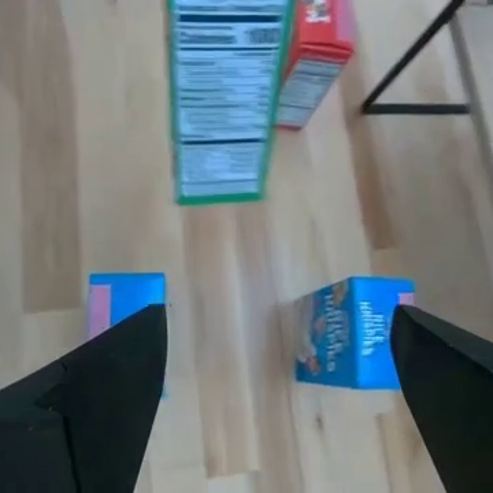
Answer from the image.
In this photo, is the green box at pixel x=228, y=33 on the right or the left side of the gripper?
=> left
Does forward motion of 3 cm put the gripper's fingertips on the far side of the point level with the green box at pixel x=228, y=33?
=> no
